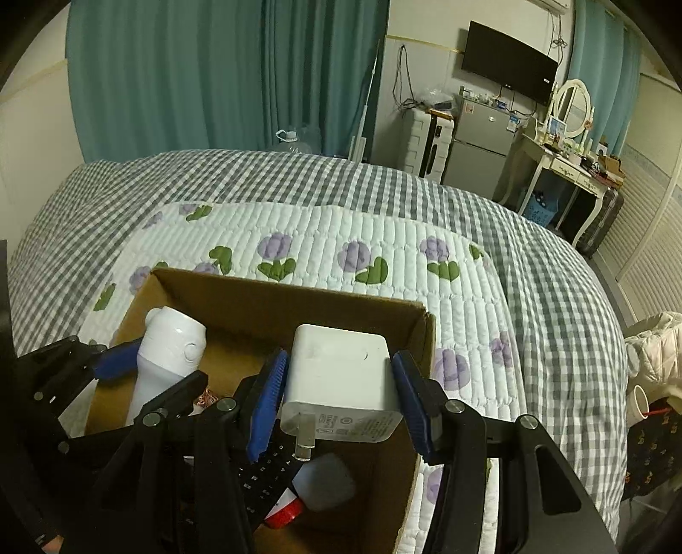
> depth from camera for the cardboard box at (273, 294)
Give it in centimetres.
17.6 centimetres
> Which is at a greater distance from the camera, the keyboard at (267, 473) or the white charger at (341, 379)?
The keyboard
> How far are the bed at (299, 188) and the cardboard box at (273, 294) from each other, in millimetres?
284 millimetres
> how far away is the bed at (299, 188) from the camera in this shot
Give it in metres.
0.406 metres
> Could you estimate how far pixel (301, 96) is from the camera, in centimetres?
170.4 centimetres
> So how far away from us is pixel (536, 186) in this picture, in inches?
61.3 inches
